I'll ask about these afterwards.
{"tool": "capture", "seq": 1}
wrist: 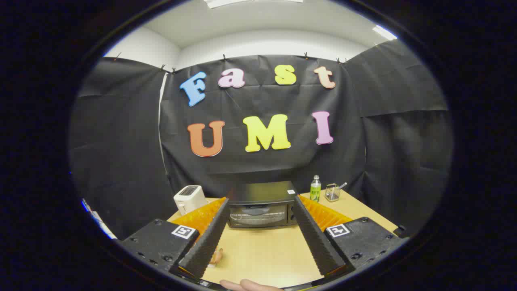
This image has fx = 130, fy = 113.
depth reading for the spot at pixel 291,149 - 97.8cm
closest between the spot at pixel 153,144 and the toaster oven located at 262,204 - the toaster oven located at 262,204
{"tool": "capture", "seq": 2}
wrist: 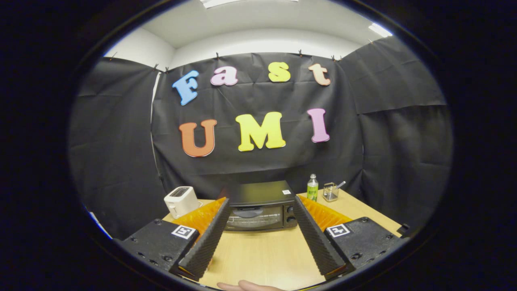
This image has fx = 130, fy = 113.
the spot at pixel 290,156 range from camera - 94.0cm
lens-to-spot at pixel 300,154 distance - 94.2cm
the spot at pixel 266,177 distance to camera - 92.6cm
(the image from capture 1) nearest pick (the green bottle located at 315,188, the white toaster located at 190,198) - the white toaster
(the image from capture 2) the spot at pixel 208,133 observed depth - 93.1cm
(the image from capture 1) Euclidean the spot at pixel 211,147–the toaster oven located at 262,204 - 69.7cm
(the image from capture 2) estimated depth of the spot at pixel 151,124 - 82.6cm
